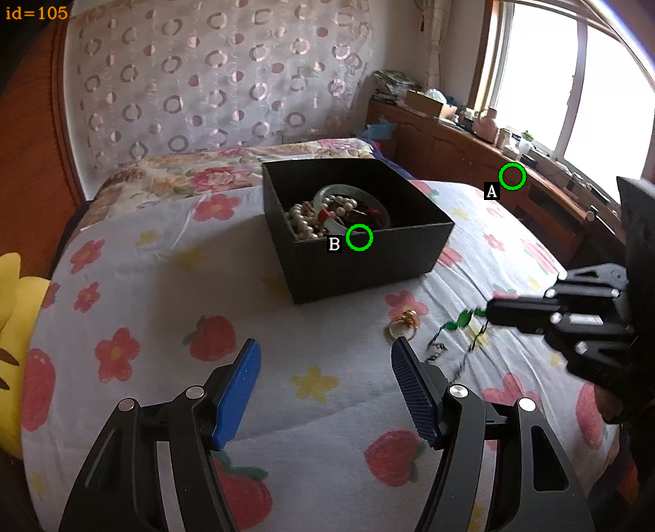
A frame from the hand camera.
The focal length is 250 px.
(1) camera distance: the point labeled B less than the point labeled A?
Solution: yes
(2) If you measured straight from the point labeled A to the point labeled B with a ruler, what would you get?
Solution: 1344 mm
